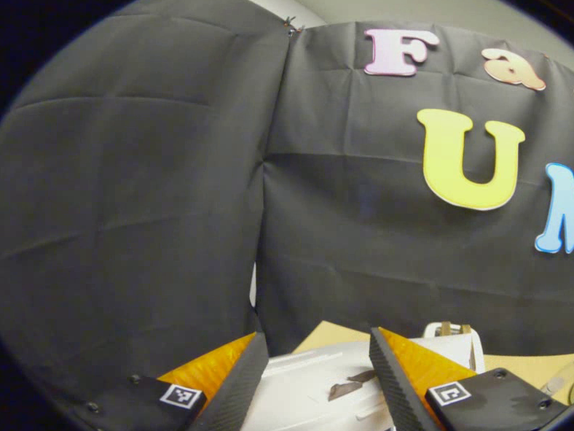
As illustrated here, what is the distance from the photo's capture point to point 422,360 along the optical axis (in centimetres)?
8.4

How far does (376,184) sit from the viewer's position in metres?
0.66

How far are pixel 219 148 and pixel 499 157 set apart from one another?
2.860ft

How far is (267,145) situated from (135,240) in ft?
2.01

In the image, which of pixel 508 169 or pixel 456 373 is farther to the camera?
pixel 508 169

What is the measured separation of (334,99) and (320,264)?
0.67 meters

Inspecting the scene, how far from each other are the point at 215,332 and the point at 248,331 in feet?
0.62

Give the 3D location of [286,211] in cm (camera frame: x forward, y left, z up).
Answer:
(83.7, 0.2, 1.5)

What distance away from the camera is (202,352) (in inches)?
29.41

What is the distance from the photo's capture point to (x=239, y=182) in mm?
813

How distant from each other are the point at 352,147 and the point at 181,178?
1.787ft

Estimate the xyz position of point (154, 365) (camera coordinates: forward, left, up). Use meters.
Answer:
(0.578, 0.519, -0.594)

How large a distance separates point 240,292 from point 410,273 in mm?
645

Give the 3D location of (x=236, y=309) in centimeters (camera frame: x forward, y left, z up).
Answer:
(86.9, 21.9, -43.1)

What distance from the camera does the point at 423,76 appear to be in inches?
21.57

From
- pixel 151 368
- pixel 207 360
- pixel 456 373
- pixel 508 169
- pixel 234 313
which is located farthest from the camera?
pixel 234 313

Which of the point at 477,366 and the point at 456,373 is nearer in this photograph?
the point at 456,373

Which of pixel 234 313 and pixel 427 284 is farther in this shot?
pixel 234 313

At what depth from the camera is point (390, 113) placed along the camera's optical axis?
625mm

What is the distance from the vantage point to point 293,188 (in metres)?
0.82

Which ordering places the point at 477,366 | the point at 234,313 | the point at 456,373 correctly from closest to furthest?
the point at 456,373 < the point at 477,366 < the point at 234,313

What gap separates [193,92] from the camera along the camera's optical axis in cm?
60.7

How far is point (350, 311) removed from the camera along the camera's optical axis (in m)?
0.73
